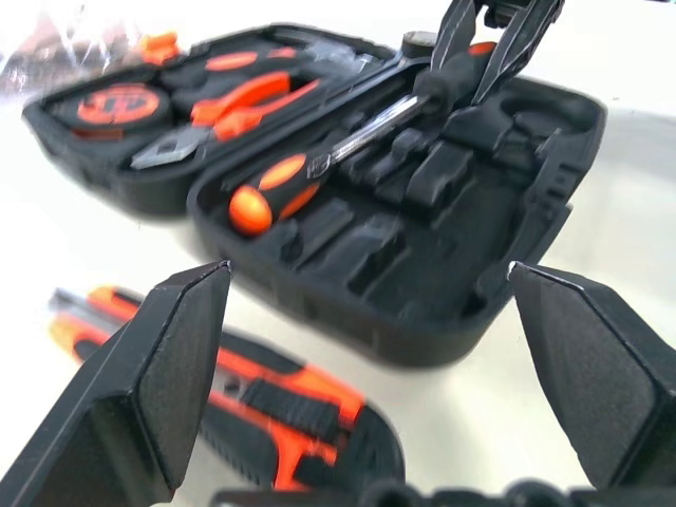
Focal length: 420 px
**Question:** From where this photo was taken, how far away is the point at <322, 182>?
**Answer:** Roughly 21.5 cm

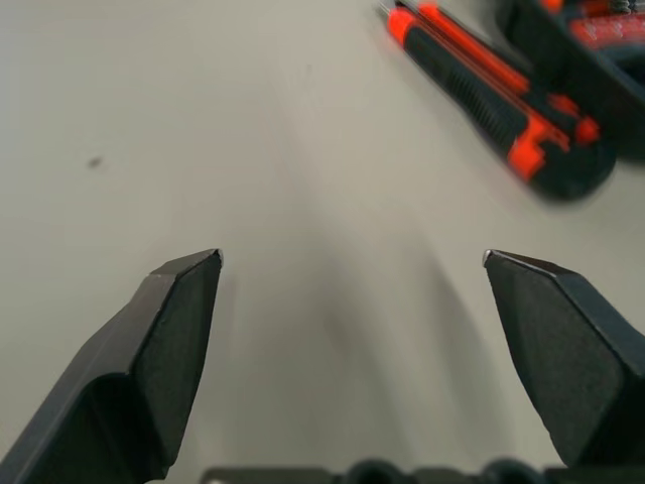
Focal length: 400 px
**Question:** From where this photo was taken, how far away is the point at <122, 437>?
**Answer:** Roughly 6.1 cm

